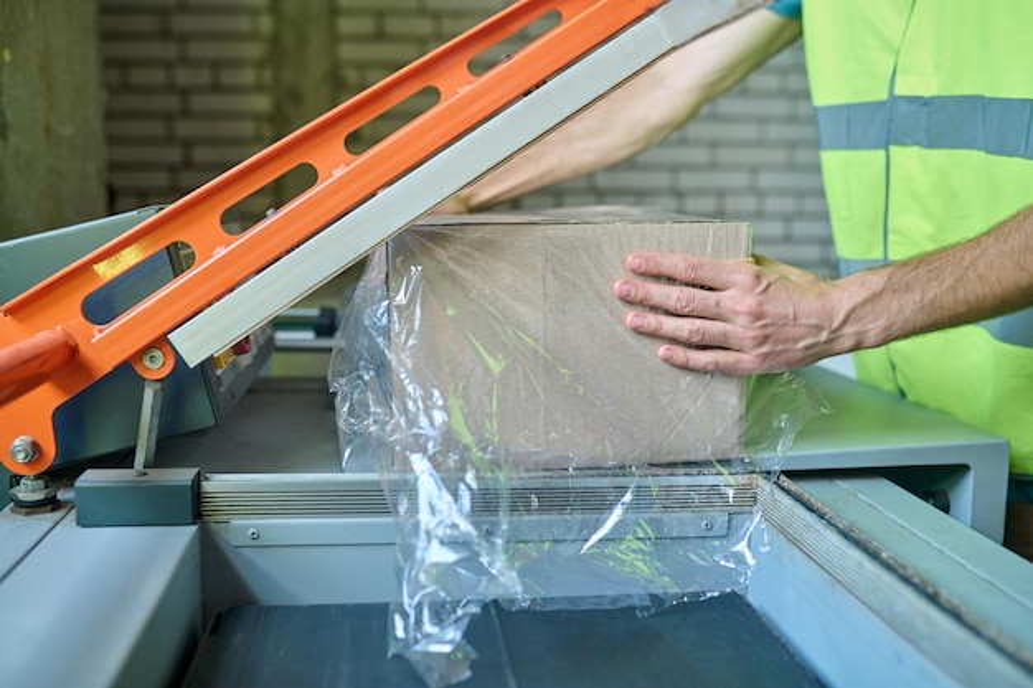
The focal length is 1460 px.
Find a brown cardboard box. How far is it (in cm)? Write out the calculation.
Location: (550, 342)
Edge pixels: (388, 289), (741, 398)
Apparent size = √((741 - 388)² + (398 - 289)²) = 369 px
True size ≈ 29.0 cm
Distance from the camera = focal length × true size / apparent size = 1460 × 29.0 / 369 = 114.7 cm
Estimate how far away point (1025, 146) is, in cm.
131.9
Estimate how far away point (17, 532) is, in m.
1.101
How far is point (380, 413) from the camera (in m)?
1.183
